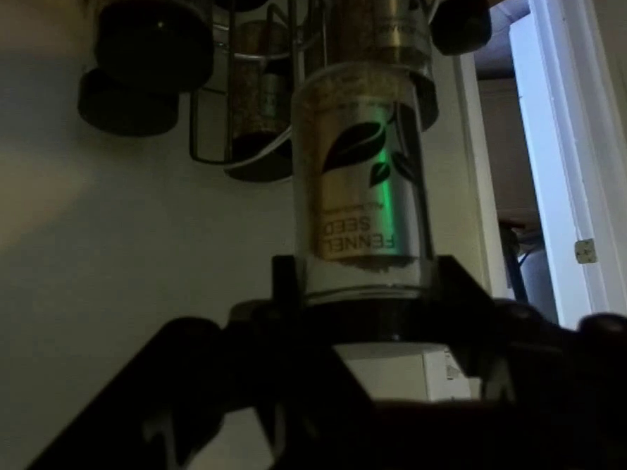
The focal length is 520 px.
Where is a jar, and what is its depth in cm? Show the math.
Location: (151, 3)
Endpoints: (96, 28), (211, 28)
Span in pixels = 211 - 96 = 115 px
True span: about 4.1 cm
Depth = focal length * true span / span in pixels = 520 * 4.1 / 115 = 18.5 cm
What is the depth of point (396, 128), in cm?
15.2
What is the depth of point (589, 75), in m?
1.261
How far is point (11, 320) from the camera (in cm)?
24.0
